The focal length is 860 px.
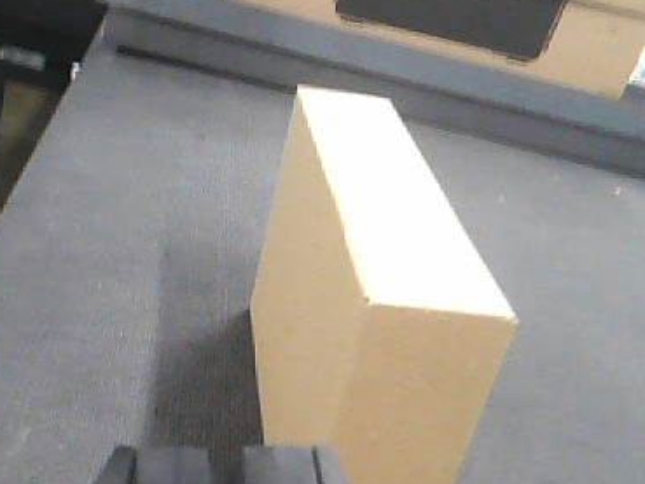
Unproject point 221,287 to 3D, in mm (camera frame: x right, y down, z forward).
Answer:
(-66, 30, 565)

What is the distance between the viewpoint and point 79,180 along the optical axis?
2.131ft

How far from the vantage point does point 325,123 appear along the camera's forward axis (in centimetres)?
44.5

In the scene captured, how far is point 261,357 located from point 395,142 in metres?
0.140

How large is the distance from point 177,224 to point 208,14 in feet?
1.181

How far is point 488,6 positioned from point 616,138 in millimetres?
209

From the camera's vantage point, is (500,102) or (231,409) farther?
(500,102)

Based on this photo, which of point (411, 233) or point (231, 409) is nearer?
point (411, 233)

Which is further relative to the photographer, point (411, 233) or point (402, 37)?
point (402, 37)

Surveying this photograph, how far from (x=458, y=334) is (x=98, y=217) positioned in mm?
365

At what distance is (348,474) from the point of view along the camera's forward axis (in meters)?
0.329

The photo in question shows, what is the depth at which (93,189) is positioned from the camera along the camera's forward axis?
64.0cm

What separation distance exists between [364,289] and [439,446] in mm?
72

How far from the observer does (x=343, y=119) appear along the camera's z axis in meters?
0.453

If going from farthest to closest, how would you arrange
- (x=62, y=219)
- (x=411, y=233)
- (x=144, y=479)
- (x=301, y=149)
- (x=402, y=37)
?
(x=402, y=37), (x=62, y=219), (x=301, y=149), (x=411, y=233), (x=144, y=479)

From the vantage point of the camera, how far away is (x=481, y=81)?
0.971 meters

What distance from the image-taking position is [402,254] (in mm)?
331

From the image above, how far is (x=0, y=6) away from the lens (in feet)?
4.245

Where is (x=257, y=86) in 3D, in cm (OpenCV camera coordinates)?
(-7.1, -17.1, 94.8)

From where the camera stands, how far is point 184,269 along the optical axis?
1.878ft

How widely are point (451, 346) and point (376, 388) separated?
3.0 cm

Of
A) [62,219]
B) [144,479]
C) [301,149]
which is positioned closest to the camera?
[144,479]

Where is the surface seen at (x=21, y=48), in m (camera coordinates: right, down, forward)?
(-0.504, -0.328, 1.411)
